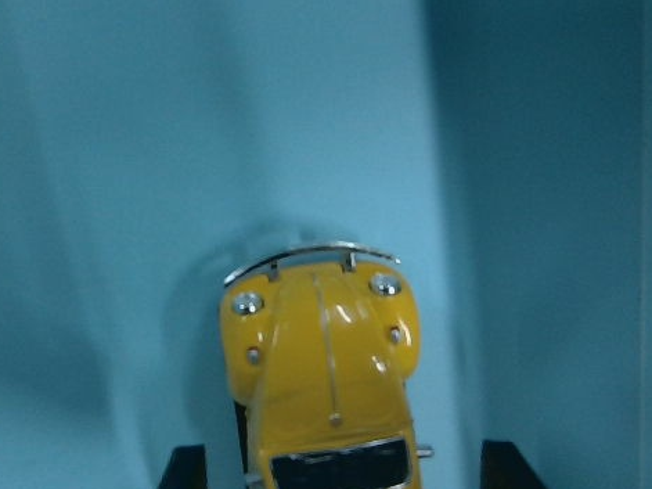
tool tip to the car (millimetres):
45
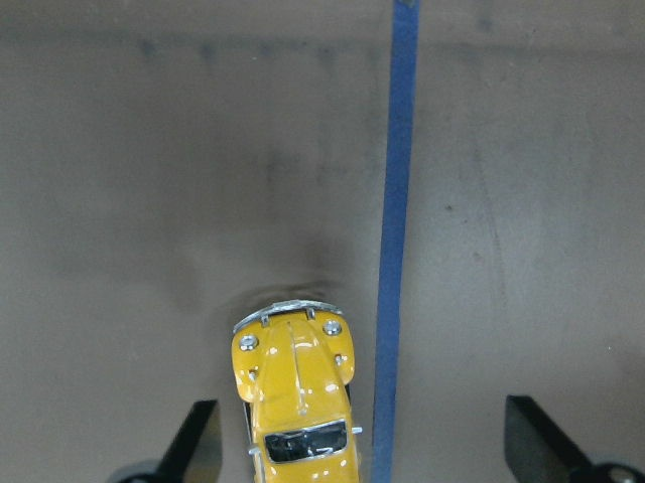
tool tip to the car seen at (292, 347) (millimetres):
35
